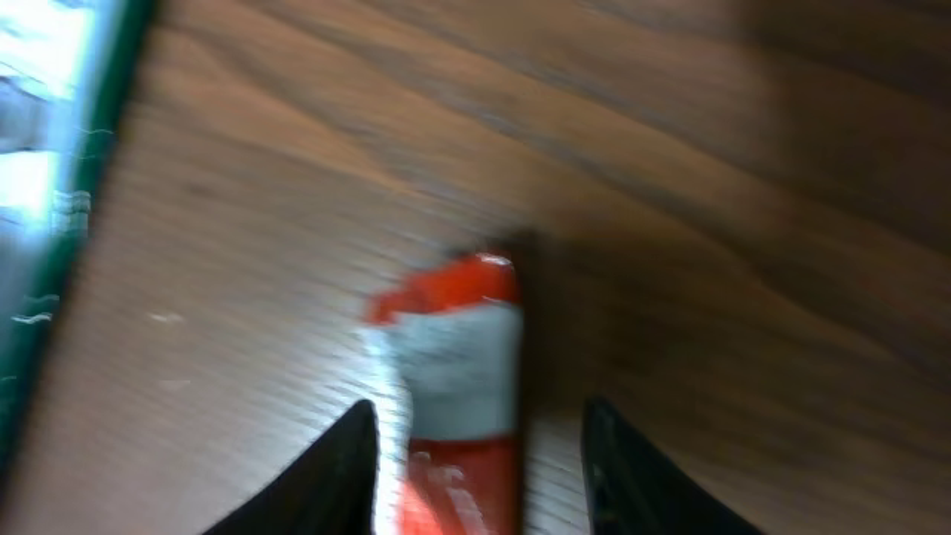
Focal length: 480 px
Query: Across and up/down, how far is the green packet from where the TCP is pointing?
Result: Left: 4 in / up: 3 in.
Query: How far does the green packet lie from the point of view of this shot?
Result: 5 in.
